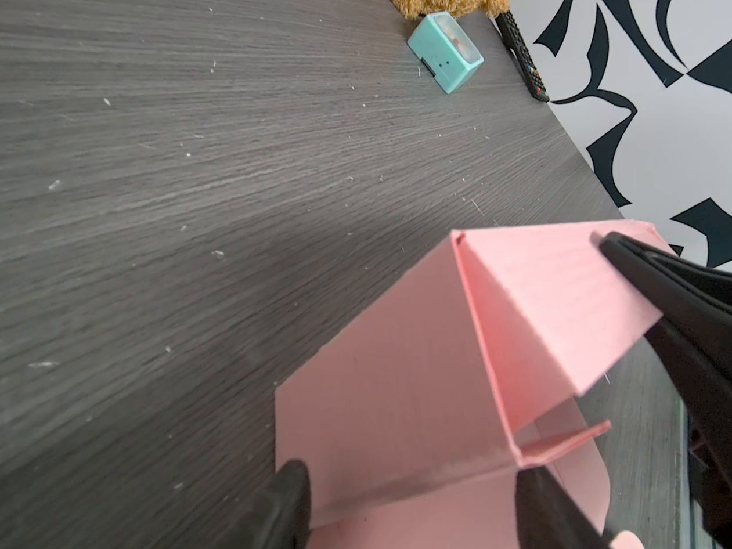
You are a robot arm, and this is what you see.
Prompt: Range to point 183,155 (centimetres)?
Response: It's roughly 17.3 cm from the lens.

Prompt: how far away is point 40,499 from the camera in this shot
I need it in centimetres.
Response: Looks like 10.9 cm.

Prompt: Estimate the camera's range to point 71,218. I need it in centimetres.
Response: Point 71,218 sits about 14.0 cm away.

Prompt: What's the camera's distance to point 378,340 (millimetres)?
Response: Its depth is about 104 mm.

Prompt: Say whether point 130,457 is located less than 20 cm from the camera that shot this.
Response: Yep

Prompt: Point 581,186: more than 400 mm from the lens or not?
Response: Yep

